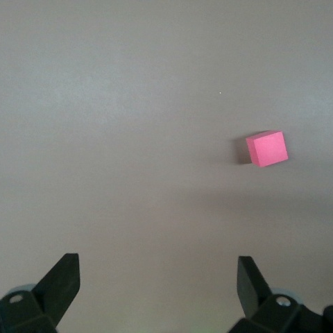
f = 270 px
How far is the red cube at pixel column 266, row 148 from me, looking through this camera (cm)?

about 54.2 centimeters

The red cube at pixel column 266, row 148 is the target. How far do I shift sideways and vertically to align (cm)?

19.4 centimeters right / 7.0 centimeters up

